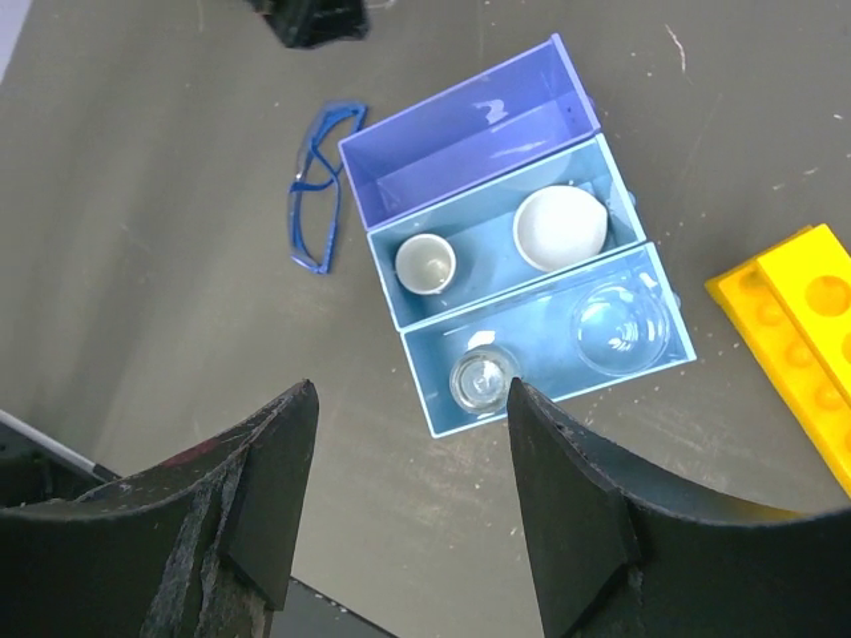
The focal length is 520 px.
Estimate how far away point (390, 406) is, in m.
0.423
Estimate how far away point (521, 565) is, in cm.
38.5
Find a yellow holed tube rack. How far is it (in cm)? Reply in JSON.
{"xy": [787, 298], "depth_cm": 27.6}
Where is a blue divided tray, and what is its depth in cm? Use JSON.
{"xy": [474, 219], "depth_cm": 40.1}
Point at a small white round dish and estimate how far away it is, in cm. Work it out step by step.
Pixel: (427, 255)
Edges: (395, 264), (455, 264)
Apparent span = 455 - 395 = 60 px
True span ≈ 4.4 cm
Distance = focal length × true span / apparent span = 520 × 4.4 / 60 = 38.1 cm
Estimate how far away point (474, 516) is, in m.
0.398
